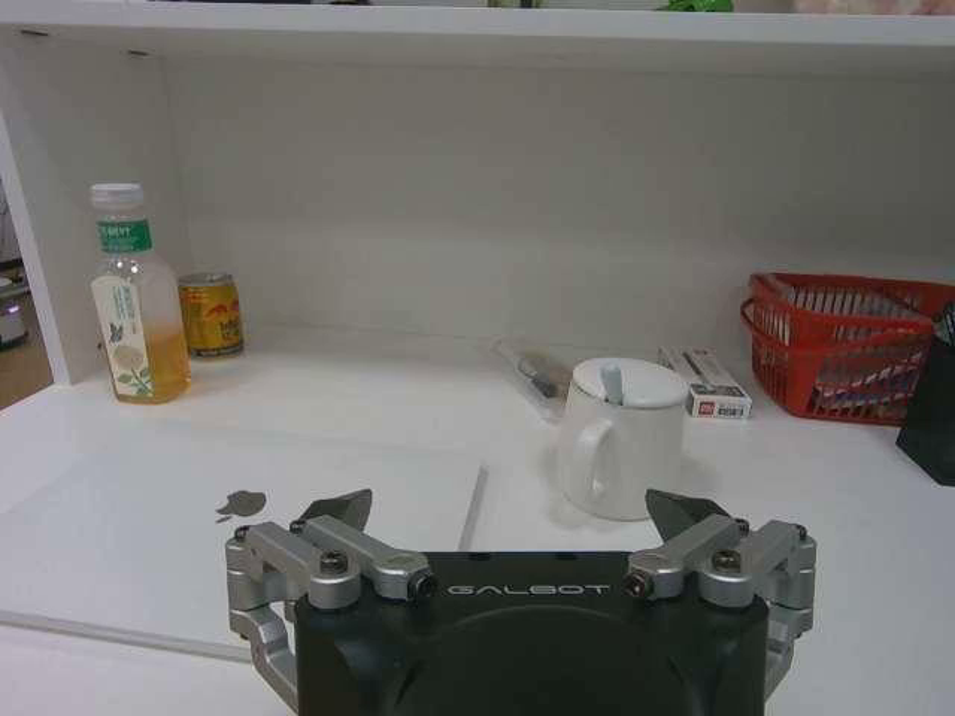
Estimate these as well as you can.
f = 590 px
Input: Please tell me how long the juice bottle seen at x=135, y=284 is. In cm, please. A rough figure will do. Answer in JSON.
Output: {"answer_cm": 20}
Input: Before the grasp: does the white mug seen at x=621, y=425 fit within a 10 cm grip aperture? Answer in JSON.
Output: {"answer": true}
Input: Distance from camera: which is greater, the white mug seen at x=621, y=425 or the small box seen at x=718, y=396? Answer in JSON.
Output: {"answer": "small box"}
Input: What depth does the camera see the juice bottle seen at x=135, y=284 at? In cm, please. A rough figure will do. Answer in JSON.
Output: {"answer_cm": 53}
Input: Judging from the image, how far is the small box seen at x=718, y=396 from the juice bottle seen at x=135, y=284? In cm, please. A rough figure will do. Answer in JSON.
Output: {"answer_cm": 56}
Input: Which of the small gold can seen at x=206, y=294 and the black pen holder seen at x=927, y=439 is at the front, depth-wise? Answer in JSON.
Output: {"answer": "black pen holder"}
